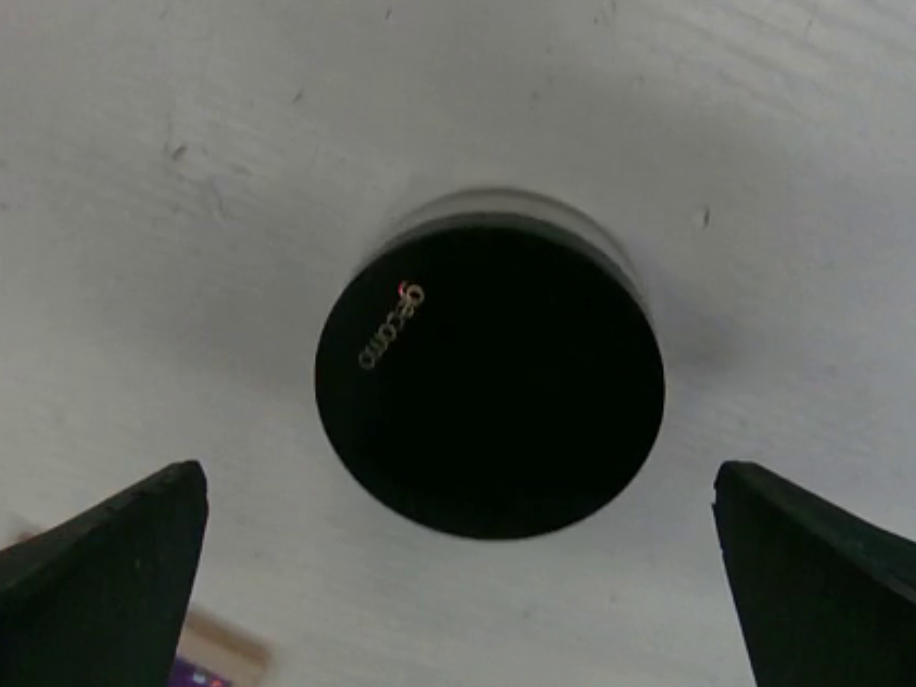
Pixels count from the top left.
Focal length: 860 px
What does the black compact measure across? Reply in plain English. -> Around 6.1 centimetres, I'd say.
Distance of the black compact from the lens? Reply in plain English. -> Looks like 15.0 centimetres.
